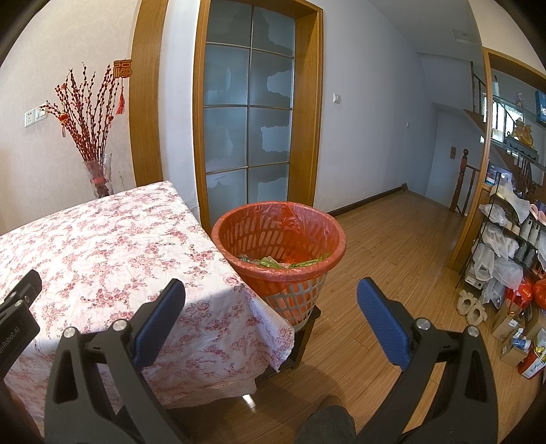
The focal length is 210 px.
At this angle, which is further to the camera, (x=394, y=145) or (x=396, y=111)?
(x=394, y=145)

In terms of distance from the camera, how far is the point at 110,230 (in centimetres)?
38.2

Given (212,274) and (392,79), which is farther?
(392,79)

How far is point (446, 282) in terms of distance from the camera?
1.25m

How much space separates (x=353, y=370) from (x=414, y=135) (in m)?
3.81

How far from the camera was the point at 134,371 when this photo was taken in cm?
4.2

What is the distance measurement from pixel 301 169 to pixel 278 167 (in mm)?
216

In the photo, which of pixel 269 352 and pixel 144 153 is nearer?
pixel 269 352

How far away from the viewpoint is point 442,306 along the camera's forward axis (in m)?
1.04

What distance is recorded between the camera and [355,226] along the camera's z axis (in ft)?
6.69

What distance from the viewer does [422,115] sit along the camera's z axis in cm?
290.0

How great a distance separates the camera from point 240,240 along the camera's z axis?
0.54 m

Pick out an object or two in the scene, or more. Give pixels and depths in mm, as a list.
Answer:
- orange waste basket [278, 246]: 601 mm

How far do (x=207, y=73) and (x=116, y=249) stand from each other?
1.41m

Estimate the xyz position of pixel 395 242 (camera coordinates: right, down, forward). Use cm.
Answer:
(121.4, 18.7, 179.2)

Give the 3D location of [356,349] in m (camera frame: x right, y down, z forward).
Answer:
(0.433, 0.641, 0.867)

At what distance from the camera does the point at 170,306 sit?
0.295ft

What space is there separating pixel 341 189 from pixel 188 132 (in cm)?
163.0
